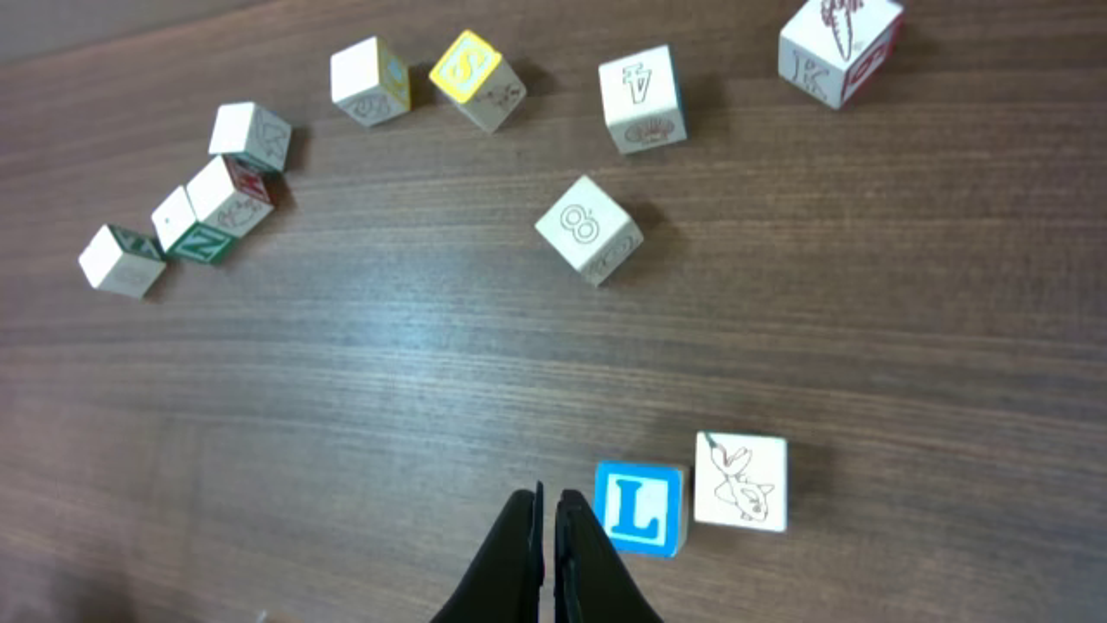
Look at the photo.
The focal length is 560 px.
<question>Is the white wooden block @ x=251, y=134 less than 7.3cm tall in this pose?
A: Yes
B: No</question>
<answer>A</answer>
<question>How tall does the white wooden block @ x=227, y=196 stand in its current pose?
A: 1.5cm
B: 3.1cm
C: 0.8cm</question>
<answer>B</answer>
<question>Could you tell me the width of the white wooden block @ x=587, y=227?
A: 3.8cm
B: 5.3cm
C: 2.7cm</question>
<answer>A</answer>
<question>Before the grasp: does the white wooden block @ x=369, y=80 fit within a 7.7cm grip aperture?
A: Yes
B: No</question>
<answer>A</answer>
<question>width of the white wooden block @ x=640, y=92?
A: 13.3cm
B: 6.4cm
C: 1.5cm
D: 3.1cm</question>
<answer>D</answer>
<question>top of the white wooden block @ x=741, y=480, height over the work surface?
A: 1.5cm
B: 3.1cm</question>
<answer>B</answer>
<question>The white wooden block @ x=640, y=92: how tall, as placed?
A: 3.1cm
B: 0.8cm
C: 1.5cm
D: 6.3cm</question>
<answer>A</answer>
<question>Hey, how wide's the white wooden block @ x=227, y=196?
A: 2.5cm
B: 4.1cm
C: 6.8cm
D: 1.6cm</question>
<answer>B</answer>
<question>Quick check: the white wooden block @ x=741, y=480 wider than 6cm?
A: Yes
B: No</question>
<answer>B</answer>
